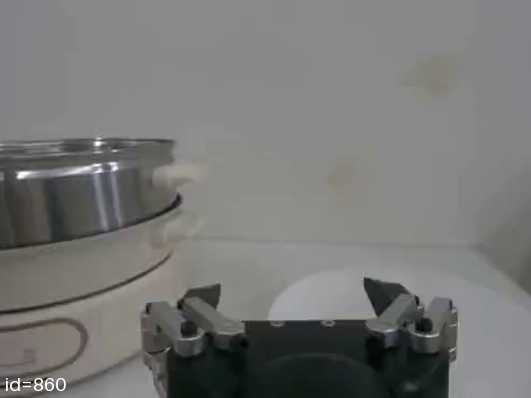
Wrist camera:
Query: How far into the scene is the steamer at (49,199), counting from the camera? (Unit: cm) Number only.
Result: 29.2
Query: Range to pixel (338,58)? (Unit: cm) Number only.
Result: 62.7
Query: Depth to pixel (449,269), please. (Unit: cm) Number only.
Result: 57.8
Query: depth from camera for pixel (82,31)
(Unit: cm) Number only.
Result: 67.8
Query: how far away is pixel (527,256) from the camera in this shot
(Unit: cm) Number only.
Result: 66.5
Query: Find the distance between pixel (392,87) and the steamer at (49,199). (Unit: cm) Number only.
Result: 56.2
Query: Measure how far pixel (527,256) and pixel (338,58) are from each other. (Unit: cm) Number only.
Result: 52.9
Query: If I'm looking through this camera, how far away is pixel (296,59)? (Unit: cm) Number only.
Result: 63.8
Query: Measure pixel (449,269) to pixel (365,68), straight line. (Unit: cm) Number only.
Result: 37.8
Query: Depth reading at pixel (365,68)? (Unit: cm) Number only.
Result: 62.6
